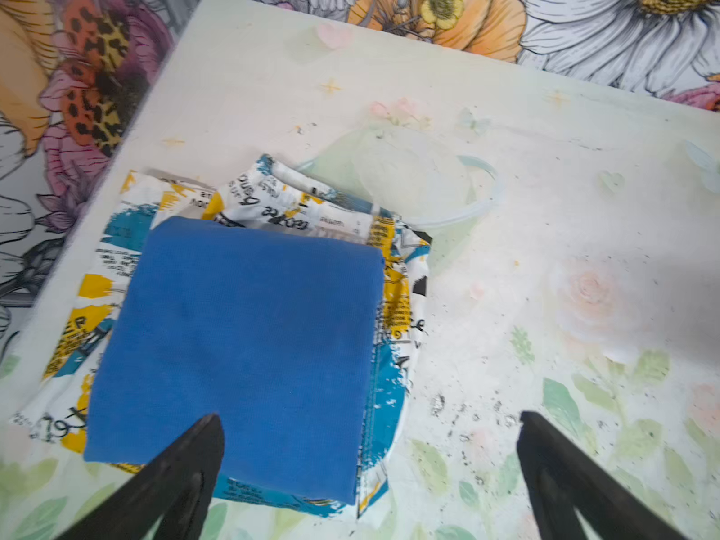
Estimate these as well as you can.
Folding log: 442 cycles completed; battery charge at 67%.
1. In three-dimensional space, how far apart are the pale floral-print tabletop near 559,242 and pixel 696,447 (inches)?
8.7
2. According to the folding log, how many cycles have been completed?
442 cycles.
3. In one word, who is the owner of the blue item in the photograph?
Unknown.
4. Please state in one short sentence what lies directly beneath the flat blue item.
The flat blue item lies on top of a crumpled, multicoloured printed material.
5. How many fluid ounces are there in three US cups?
24 US fluid ounces.
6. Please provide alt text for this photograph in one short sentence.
A flat blue item rests on crumpled printed material on a pale floral surface, with dark gripper fingers at the lower edge.
